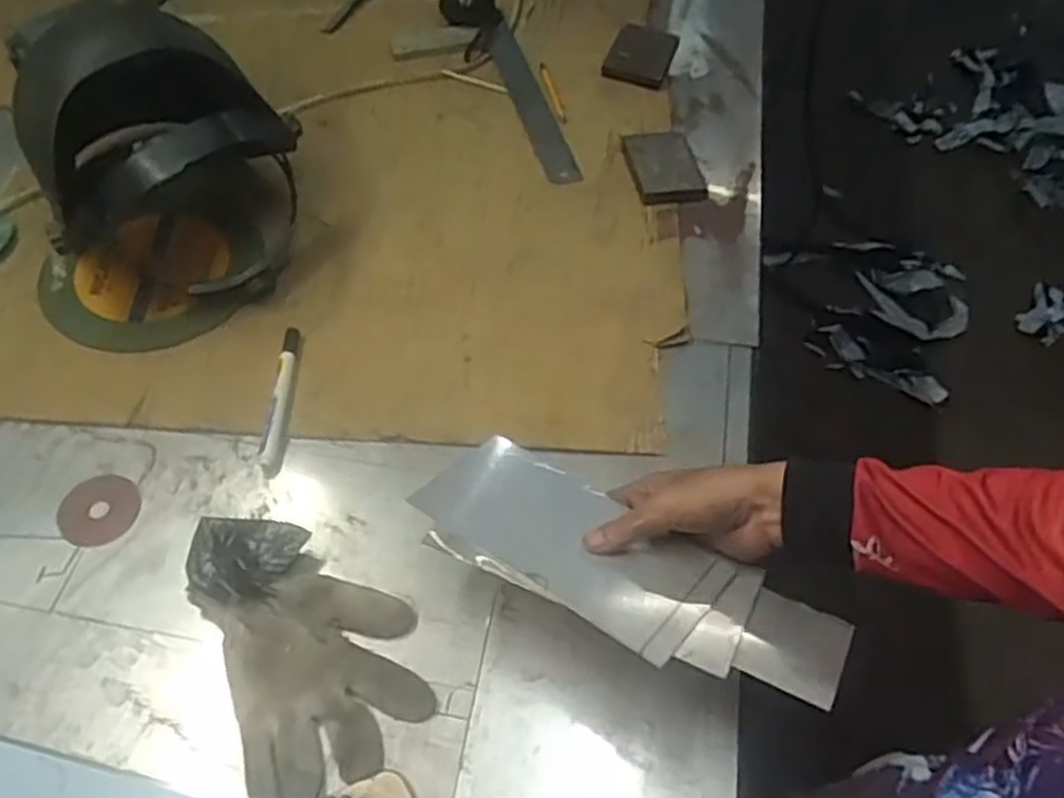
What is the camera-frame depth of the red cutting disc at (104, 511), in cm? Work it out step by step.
Edges: (57, 510), (140, 510)
Real size parallel to the image plane ≈ 6.9 cm
Size in the image = 140 - 57 = 83 px
Focal length ≈ 810 px
Depth = focal length × real size / size in the image = 810 × 6.9 / 83 = 67.3 cm
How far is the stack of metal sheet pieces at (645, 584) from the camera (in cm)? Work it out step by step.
Edges: (433, 477), (838, 686)
Real size parallel to the image plane ≈ 31.0 cm
Size in the image = √((838 - 433)² + (686 - 477)²) = 456 px
Depth = focal length × real size / size in the image = 810 × 31.0 / 456 = 55.1 cm
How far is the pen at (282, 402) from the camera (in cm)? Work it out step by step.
Edges: (298, 330), (266, 476)
Real size parallel to the image plane ≈ 13.5 cm
Size in the image = √((298 - 266)² + (476 - 330)²) = 149 px
Depth = focal length × real size / size in the image = 810 × 13.5 / 149 = 73.4 cm
